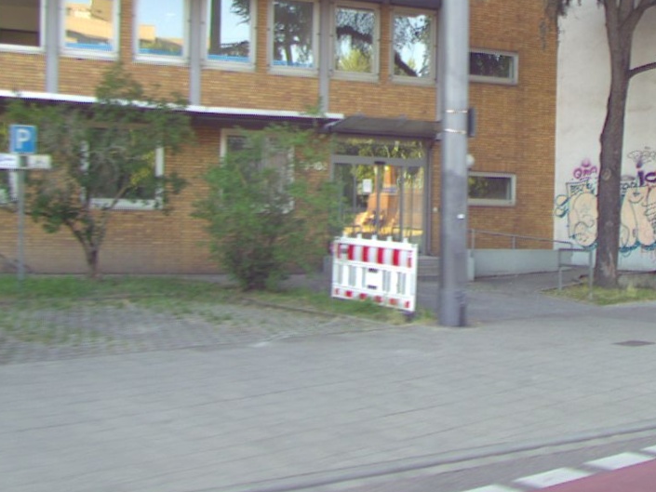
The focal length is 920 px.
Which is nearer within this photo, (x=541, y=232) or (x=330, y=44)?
(x=330, y=44)

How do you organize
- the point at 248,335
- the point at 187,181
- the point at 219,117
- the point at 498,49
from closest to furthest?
the point at 248,335
the point at 187,181
the point at 219,117
the point at 498,49

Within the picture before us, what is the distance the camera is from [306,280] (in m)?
19.0

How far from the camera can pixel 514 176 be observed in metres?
24.0

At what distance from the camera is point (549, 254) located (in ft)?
72.3

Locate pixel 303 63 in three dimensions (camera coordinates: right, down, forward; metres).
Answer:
(-0.54, -4.05, 21.28)

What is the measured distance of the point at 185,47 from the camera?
20.4 meters

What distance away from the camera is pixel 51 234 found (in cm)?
1975

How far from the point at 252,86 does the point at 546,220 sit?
870cm

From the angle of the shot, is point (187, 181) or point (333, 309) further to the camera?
point (187, 181)

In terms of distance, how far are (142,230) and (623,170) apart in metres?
11.8

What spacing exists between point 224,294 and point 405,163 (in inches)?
307

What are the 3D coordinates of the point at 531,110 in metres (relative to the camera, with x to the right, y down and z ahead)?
(5.37, -3.45, 24.07)

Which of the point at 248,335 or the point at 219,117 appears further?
the point at 219,117

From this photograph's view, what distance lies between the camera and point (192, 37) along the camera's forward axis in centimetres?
2042

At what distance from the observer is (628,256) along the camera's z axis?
74.8ft

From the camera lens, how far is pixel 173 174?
2049cm

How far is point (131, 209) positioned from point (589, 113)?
11790 millimetres

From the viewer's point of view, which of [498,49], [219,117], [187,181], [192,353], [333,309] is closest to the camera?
[192,353]

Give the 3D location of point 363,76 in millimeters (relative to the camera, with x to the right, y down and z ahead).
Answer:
(858, -3840, 21715)

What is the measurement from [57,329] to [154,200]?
8.94m

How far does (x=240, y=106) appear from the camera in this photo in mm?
19256

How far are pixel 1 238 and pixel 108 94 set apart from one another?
489 centimetres
